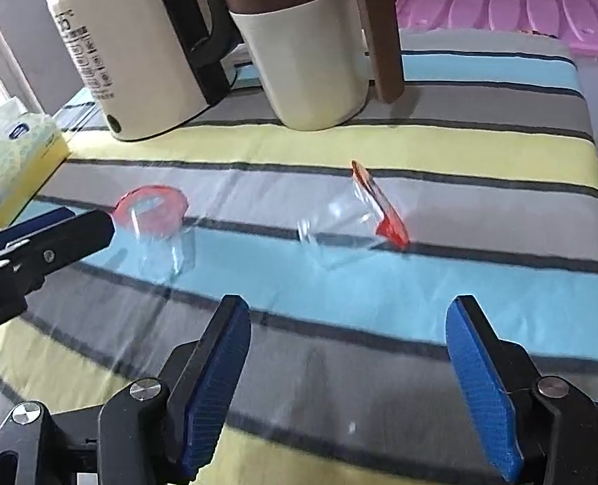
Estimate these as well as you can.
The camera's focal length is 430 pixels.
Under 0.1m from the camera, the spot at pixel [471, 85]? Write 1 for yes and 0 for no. 0
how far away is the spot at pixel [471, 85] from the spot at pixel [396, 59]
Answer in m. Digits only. 0.083
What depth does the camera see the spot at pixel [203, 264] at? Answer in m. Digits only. 0.237
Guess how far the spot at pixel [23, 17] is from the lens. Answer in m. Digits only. 0.995
